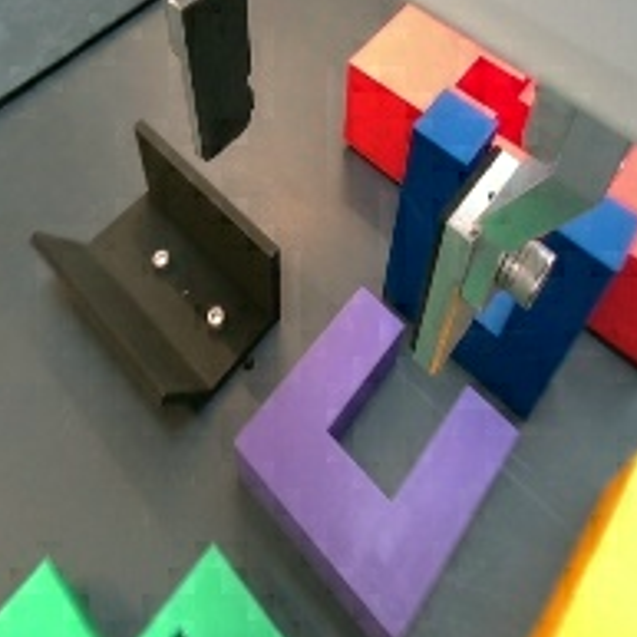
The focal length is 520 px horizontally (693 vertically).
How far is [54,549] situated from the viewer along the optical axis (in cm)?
24.9

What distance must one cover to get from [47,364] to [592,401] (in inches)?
12.49

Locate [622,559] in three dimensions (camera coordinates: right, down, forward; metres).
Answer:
(0.130, 0.078, 0.225)

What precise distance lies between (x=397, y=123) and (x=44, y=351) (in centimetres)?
24.7

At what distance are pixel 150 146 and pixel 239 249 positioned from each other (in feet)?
0.256

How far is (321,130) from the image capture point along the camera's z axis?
394 millimetres

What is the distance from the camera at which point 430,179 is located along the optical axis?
254 millimetres

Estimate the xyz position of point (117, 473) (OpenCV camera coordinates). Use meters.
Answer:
(-0.108, 0.062, 0.269)

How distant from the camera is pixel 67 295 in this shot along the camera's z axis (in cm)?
31.8

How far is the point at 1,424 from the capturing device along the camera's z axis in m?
0.277

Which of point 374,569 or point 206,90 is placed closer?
point 206,90

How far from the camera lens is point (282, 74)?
423 mm

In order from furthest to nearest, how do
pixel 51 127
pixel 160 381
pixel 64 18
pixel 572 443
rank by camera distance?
pixel 64 18 → pixel 51 127 → pixel 572 443 → pixel 160 381

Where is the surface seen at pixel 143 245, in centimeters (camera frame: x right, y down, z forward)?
(-11.4, -3.5, 32.9)

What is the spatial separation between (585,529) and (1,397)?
323 millimetres

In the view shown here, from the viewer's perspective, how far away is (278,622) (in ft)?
0.789

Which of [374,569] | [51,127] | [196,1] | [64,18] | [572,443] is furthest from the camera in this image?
[64,18]

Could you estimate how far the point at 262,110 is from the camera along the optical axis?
0.403 metres

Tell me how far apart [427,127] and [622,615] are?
0.584 ft

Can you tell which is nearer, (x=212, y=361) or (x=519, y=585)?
(x=519, y=585)

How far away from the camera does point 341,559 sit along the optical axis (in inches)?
8.88

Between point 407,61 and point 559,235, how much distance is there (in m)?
0.167

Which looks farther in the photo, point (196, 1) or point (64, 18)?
point (64, 18)
